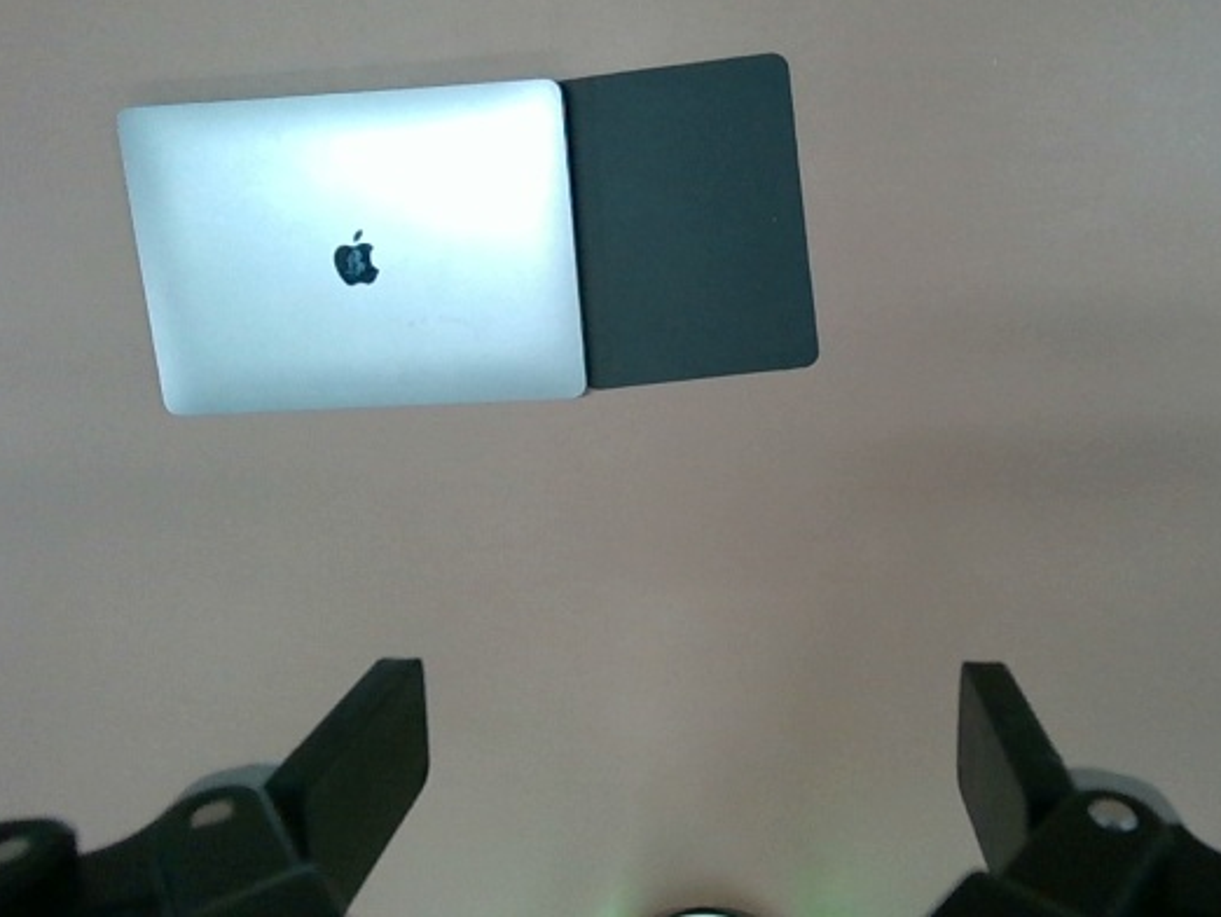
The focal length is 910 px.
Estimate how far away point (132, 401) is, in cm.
64.1
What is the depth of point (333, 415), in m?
0.638
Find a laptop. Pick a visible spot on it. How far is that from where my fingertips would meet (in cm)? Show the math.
Where the fingertips would meet: pixel (692, 708), depth ≈ 16.4 cm
Laptop: pixel (363, 249), depth ≈ 60.8 cm
Ahead = object depth - fingertip depth = 60.8 - 16.4 = 44.4 cm
Right of the fingertips ≈ -24.9 cm
Down from the fingertips ≈ -14.1 cm
Distance = √(ahead² + right² + down²) = √(44.4² + (-24.9)² + (-14.1)²) = 52.8 cm
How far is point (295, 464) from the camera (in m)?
0.645
